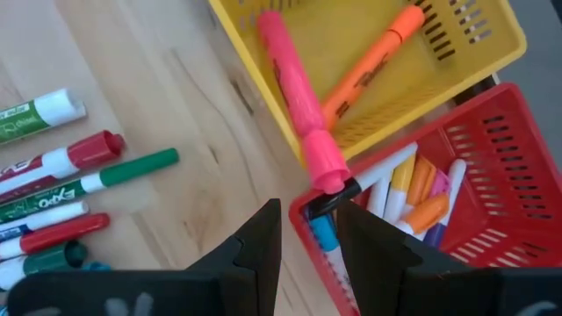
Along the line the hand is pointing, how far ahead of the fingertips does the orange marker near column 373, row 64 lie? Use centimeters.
10.5
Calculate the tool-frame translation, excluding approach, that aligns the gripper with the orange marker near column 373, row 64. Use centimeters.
5.0 right, 4.8 up
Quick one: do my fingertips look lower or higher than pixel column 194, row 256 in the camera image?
higher
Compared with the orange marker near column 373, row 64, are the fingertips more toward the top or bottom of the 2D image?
bottom
